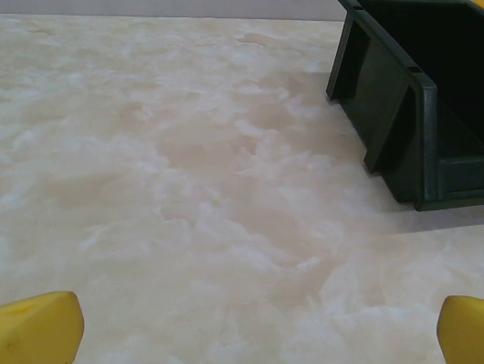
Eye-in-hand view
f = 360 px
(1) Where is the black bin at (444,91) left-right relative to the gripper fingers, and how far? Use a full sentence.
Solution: With respect to the gripper tips, the lateral displacement of the black bin is 168mm to the right.
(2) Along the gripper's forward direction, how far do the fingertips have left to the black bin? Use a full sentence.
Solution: Along the gripper's pointing direction, the black bin lies ahead of the fingertips by 260mm.
